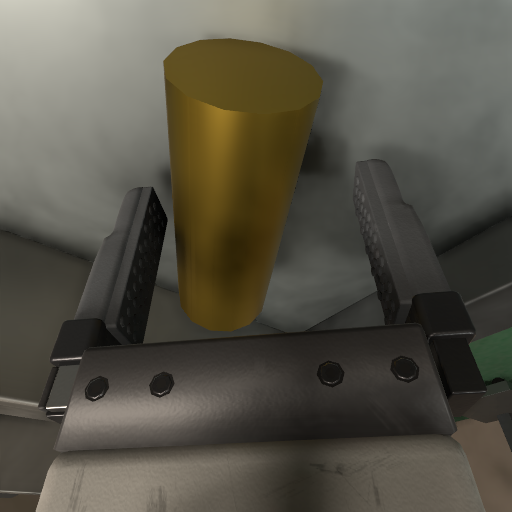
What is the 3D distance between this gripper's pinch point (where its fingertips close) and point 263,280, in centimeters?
3.3

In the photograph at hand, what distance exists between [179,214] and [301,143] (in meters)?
0.044

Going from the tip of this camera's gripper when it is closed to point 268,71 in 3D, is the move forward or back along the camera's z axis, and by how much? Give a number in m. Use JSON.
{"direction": "back", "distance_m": 0.037}

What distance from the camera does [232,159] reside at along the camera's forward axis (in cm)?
8.7

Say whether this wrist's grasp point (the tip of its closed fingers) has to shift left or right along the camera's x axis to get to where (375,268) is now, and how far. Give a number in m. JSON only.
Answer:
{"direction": "right", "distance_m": 0.035}

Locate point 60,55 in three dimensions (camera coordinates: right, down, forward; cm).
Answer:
(-5.7, -5.8, 10.5)

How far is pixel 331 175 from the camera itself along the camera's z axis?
140 mm

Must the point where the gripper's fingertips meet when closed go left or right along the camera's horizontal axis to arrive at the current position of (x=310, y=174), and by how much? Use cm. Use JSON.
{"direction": "right", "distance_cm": 2.1}

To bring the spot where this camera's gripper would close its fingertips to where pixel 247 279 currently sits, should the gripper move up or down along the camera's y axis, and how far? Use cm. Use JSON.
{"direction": "down", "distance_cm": 3.1}

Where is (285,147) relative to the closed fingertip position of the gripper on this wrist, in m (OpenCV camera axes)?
(0.008, -0.004, -0.041)

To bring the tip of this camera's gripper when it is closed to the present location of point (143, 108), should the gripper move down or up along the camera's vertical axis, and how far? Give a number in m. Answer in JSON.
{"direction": "up", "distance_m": 0.025}

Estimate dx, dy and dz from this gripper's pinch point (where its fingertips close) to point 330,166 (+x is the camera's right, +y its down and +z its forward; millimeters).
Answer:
(29, -11, 8)

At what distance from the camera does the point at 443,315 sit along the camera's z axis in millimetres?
78

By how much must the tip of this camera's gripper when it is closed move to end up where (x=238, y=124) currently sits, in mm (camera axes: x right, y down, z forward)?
(-3, -6, -49)

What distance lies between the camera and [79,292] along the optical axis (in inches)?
6.54

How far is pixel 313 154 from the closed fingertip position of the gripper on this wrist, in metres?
0.026

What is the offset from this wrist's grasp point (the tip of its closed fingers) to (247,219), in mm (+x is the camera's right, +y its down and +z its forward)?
(-2, 12, -26)

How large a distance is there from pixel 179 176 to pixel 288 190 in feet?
0.102

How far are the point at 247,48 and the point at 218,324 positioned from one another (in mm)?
100

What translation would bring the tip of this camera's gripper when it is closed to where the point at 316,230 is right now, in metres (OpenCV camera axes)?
(0.028, 0.011, 0.035)
